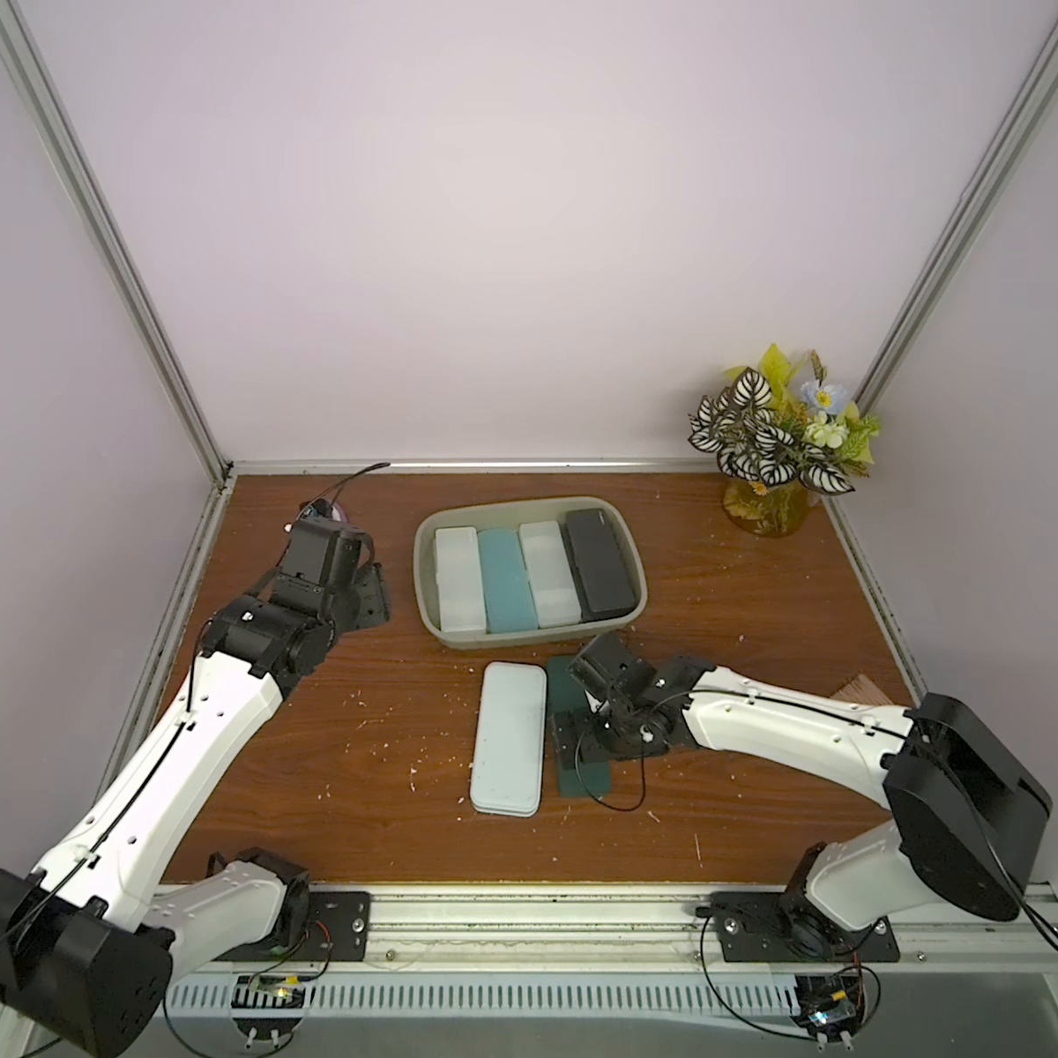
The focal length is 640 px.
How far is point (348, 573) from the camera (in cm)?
59.7
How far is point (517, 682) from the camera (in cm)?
91.7
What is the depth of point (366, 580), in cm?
69.1
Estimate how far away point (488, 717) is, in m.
0.890
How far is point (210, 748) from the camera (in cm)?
45.1
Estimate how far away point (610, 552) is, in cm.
105.3
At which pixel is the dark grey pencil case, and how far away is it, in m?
(604, 583), 1.010 m
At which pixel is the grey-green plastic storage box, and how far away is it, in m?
(547, 567), 1.056 m
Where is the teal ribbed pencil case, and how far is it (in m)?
(508, 592), 1.035 m
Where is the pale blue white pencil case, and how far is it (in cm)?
(511, 705), 90.3 cm
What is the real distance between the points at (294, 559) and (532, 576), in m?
0.540
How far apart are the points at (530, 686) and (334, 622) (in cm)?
40.6
